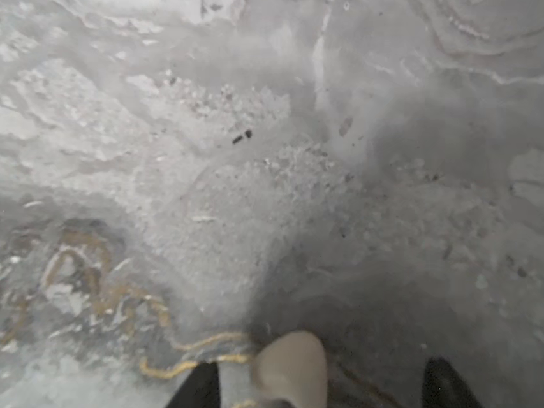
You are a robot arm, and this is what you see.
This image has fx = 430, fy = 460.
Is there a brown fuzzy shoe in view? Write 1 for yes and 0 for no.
0

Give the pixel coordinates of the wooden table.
I can't tell, because I don't see any wooden table.

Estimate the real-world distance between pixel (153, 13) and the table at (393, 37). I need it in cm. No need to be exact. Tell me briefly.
7 cm

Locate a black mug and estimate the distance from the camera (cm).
I'd need a view that shows the black mug, and this one doesn't.

